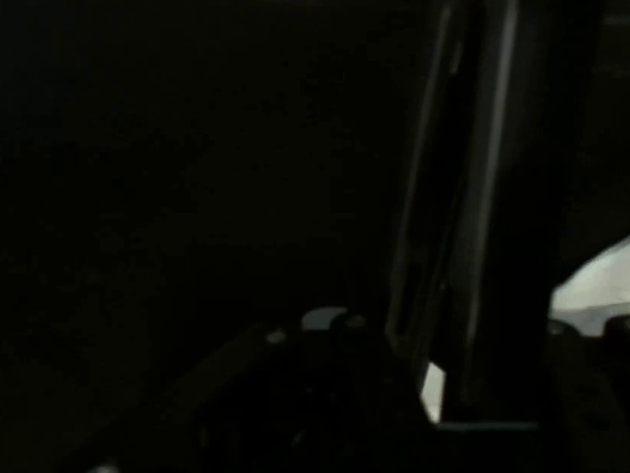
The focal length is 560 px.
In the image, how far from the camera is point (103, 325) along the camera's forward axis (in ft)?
1.180

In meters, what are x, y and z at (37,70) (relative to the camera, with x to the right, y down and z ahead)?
(-0.144, -0.086, 0.284)

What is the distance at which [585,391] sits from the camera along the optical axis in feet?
0.324

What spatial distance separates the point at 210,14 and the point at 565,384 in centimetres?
22.1

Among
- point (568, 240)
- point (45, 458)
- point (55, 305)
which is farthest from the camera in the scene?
point (45, 458)

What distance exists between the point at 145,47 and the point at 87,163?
7.6 centimetres

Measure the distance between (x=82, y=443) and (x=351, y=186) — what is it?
0.307 metres

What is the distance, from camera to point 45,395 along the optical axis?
0.405m

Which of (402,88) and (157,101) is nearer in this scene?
(402,88)

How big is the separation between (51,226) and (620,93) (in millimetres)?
306

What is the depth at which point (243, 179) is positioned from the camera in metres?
0.292

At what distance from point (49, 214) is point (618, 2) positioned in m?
0.305

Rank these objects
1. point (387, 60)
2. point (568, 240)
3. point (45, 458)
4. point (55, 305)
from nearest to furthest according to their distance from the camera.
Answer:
point (387, 60)
point (568, 240)
point (55, 305)
point (45, 458)

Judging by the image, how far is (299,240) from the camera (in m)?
0.303

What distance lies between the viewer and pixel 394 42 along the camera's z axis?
0.813 feet

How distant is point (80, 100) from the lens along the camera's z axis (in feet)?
0.944

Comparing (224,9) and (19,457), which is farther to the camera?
(19,457)

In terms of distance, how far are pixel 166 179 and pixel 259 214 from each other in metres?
0.055

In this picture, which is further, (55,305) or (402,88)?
(55,305)

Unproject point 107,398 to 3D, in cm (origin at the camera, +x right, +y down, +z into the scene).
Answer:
(-15.0, 11.7, 39.3)

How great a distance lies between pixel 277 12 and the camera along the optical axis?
251mm

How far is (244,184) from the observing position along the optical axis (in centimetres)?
29.3

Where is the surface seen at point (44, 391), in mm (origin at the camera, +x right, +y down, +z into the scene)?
(-201, 115, 402)
